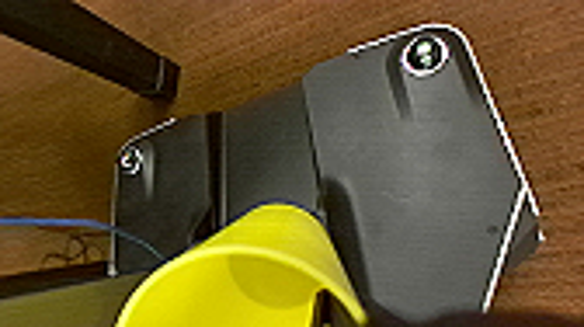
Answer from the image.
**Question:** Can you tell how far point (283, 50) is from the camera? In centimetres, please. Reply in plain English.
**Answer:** 70.1 cm, roughly.

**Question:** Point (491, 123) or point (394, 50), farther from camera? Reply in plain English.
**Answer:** Point (394, 50), it's more distant.

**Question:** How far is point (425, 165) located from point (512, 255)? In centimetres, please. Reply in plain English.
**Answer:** About 14.7 cm apart.

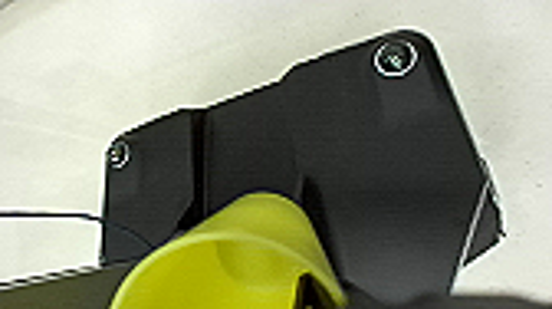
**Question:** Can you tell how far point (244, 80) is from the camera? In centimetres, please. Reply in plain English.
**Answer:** 87.7 cm, roughly.

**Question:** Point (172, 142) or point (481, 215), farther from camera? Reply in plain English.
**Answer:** Point (172, 142), it's more distant.

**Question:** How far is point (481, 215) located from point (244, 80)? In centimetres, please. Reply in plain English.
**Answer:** About 69.0 cm apart.

